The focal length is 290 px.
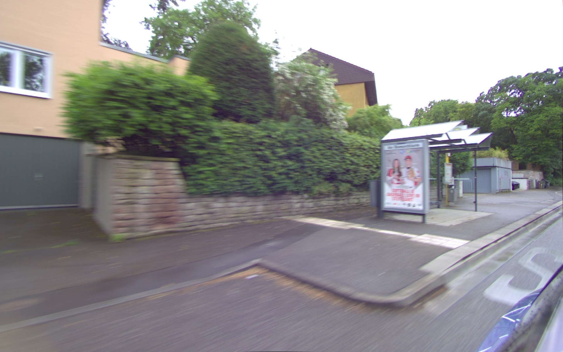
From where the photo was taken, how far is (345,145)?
10608 millimetres

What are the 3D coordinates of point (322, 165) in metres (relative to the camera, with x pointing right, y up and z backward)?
(1.52, 0.23, -9.78)

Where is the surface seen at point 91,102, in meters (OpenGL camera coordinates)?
(-4.02, 1.46, -6.27)

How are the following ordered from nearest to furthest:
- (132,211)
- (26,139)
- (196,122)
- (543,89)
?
(132,211) → (196,122) → (26,139) → (543,89)

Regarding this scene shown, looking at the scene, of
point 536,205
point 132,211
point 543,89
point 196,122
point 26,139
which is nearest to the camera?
point 132,211

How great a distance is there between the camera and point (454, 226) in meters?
7.36

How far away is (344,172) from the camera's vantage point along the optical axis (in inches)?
424

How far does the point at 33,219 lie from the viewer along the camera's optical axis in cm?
772

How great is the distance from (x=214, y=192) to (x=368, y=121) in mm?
8213

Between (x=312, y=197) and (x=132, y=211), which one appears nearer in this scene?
(x=132, y=211)

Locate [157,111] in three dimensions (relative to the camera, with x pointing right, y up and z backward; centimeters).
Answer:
(-260, 128, -632)

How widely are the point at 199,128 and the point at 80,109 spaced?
8.06 feet

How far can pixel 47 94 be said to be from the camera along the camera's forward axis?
927 centimetres

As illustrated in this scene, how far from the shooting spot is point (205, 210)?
23.9 ft

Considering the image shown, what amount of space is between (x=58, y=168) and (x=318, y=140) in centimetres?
853

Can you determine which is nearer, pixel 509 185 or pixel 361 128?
pixel 361 128

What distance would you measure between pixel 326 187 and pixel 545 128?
4841 centimetres

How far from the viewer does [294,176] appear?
30.1ft

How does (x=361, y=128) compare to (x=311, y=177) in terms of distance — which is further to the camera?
(x=361, y=128)

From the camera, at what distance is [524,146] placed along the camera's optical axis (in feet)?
142

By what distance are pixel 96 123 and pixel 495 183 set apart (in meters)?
30.2

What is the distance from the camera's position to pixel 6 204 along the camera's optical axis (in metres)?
8.61

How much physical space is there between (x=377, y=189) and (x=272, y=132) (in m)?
3.72
